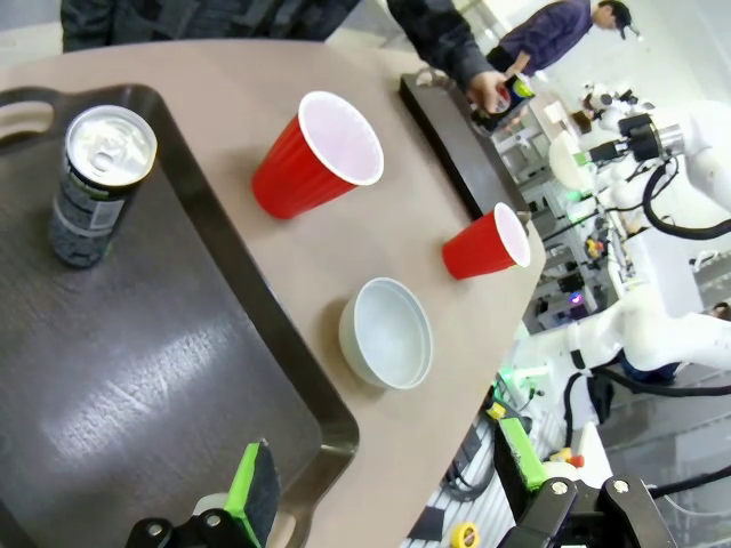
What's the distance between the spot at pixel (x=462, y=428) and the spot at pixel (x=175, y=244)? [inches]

15.9 in

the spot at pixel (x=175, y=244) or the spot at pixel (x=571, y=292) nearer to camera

The spot at pixel (x=175, y=244)

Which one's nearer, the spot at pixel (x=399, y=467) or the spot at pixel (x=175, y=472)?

The spot at pixel (x=175, y=472)

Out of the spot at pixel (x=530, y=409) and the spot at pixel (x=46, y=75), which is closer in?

The spot at pixel (x=46, y=75)

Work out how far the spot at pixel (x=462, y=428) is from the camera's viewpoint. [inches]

19.8 in

